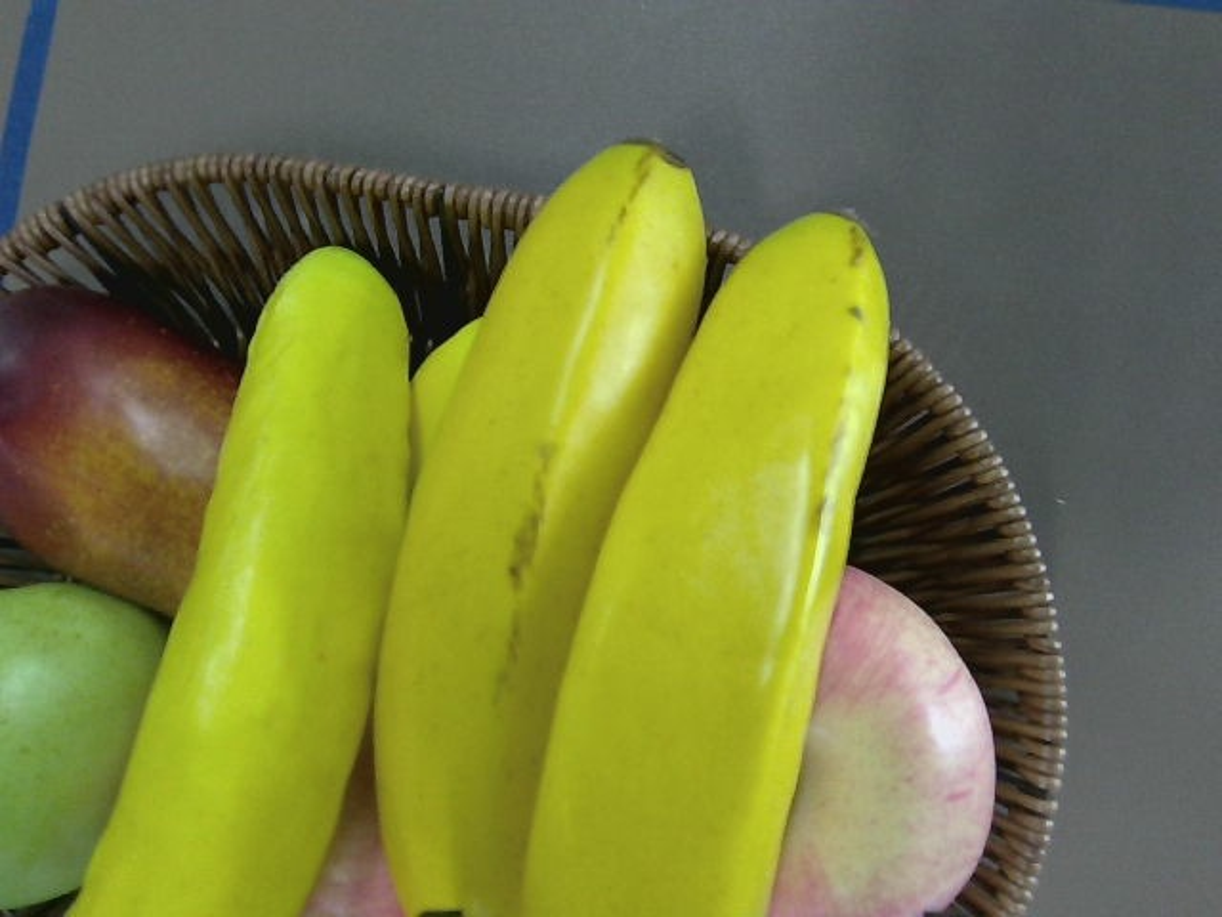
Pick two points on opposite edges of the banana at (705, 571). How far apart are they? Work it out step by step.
Physical span ≈ 3.7 cm
Edge pixels: (603, 549), (834, 600)
Span in the image = √((834 - 603)² + (600 - 549)²) = 237 px
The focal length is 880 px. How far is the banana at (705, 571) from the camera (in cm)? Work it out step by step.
Depth = focal length · physical span / span in the image = 880 · 3.7 / 237 = 13.7 cm
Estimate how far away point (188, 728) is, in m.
0.148
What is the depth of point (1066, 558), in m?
0.236
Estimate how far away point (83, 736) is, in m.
0.198
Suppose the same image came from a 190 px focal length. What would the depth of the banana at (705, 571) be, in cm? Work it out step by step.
Depth = focal length · physical span / span in the image = 190 · 3.7 / 237 = 3.0 cm
